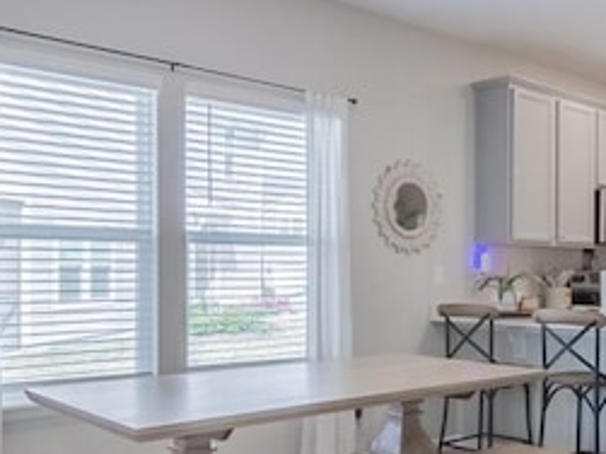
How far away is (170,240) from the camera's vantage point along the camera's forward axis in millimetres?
4113

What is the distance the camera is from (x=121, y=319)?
398 centimetres

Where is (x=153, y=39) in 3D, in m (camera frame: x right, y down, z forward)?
(-0.67, -0.88, 4.08)

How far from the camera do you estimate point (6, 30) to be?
3691mm

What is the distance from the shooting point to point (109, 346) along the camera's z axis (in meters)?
3.93

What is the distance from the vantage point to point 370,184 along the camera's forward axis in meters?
4.74

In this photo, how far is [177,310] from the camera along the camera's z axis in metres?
4.11

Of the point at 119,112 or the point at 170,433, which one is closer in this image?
the point at 170,433

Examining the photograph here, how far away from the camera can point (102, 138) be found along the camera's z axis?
3.95 m

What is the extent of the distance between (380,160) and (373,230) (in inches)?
16.8

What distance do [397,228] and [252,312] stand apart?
3.49ft

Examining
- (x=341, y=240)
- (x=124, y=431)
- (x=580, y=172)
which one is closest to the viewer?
(x=124, y=431)

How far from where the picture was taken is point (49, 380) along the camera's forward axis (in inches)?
148

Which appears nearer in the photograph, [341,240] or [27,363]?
[27,363]

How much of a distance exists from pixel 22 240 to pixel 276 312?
1295mm

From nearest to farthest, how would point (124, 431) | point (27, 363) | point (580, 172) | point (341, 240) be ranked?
point (124, 431) < point (27, 363) < point (341, 240) < point (580, 172)

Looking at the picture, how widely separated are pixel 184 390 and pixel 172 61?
180 cm

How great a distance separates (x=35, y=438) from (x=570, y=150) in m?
3.70

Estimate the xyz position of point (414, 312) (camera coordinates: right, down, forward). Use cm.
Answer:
(70, 54, 490)

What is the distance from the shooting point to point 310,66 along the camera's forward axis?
458 centimetres

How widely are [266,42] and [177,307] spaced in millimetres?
1477

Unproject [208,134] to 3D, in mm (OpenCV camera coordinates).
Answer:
(-440, -461, 4246)

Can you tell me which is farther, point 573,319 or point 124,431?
point 573,319
